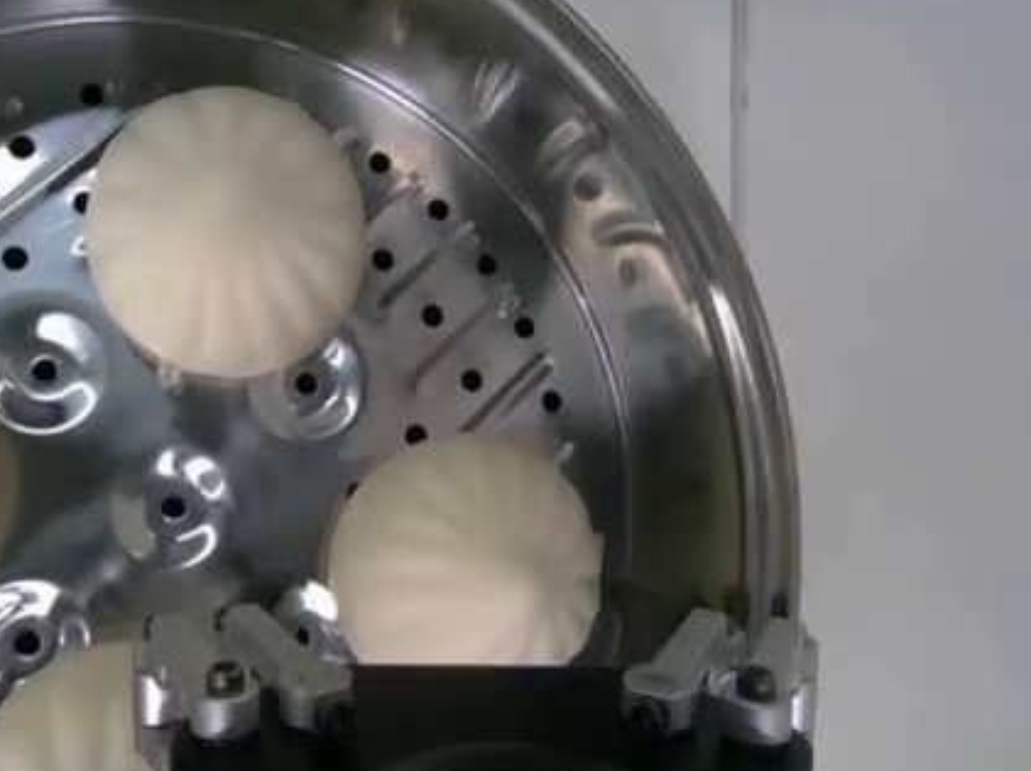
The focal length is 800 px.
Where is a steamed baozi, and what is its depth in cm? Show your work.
Pixel: (228, 228)
Edges: (226, 86), (226, 378)
Span in pixels = 378 - 86 = 292 px
Actual span ~ 7.5 cm
Distance = focal length * actual span / span in pixels = 800 * 7.5 / 292 = 20.5 cm
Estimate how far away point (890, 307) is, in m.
0.461
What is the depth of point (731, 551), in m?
0.199
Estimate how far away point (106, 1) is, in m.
0.225
